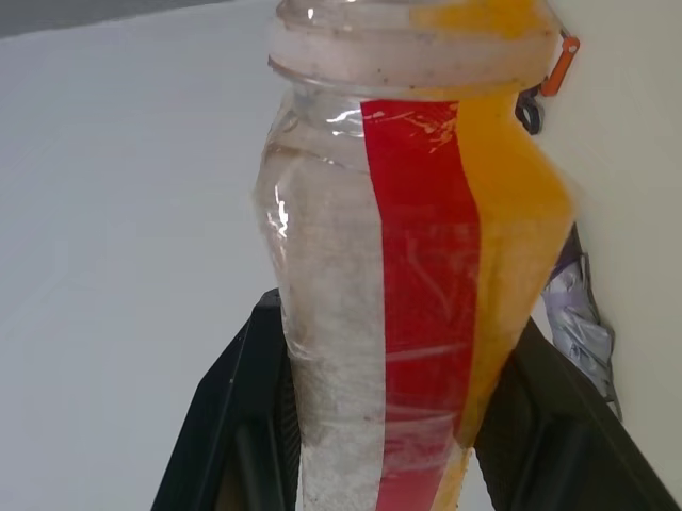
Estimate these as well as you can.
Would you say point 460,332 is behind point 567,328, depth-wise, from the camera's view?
no

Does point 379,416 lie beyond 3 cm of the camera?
yes

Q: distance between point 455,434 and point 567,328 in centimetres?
41.7

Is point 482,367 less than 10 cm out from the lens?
yes

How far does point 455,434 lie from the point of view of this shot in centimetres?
7.1

